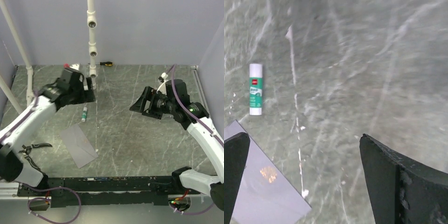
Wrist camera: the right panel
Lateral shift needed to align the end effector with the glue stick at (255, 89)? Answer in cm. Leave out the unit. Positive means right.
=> -8.4
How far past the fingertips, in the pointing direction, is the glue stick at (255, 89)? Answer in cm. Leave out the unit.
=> 14.9
